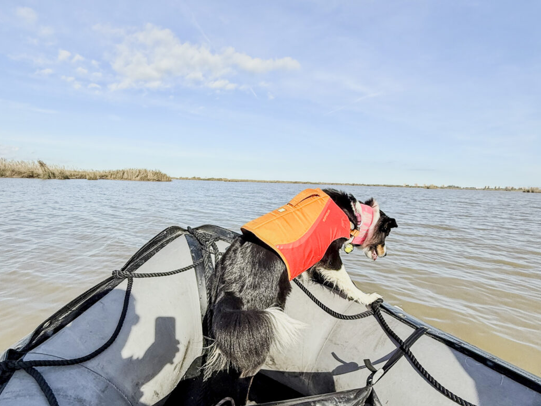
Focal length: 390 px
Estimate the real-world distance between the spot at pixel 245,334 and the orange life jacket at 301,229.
~0.43 meters
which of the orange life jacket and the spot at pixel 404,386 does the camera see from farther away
The orange life jacket
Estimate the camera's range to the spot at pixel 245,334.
~1.24 meters
